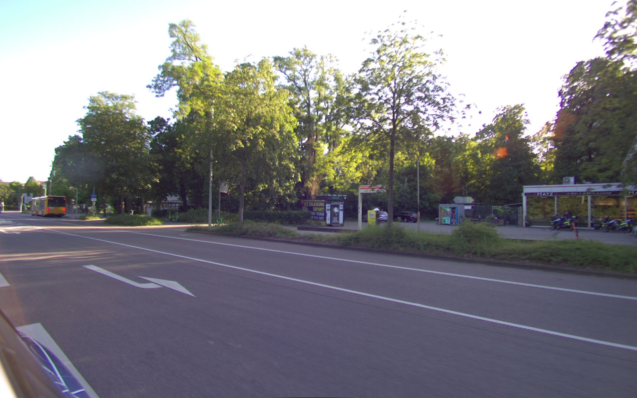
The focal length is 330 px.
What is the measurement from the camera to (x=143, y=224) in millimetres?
29287

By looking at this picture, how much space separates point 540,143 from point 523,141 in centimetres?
3371

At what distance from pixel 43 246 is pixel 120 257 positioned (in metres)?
5.59

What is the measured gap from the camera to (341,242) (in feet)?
46.2

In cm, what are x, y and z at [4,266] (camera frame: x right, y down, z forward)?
(-778, 168, 834)

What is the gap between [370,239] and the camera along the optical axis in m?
13.6

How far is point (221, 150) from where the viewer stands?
2169 cm

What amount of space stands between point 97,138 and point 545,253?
34.7 m

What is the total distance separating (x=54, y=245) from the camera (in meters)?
13.0

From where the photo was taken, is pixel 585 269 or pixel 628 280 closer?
pixel 628 280

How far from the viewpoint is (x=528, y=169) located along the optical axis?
151ft

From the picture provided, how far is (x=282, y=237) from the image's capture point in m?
17.5

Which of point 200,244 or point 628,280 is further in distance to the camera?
point 200,244

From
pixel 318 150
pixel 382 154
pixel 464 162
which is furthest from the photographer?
pixel 464 162

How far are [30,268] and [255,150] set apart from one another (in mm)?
11070

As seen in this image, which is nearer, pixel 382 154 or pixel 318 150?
pixel 382 154

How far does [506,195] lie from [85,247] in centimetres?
5002

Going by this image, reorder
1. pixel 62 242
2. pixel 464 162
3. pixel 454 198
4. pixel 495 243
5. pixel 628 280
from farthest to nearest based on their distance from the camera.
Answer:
1. pixel 454 198
2. pixel 464 162
3. pixel 62 242
4. pixel 495 243
5. pixel 628 280

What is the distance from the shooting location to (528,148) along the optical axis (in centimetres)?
4729

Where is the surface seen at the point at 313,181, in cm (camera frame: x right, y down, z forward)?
(-10, -231, 4758)

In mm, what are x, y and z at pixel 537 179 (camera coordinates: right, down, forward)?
(31621, -2525, 46652)

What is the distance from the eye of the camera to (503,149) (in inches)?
1908

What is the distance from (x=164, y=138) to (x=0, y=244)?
90.0ft
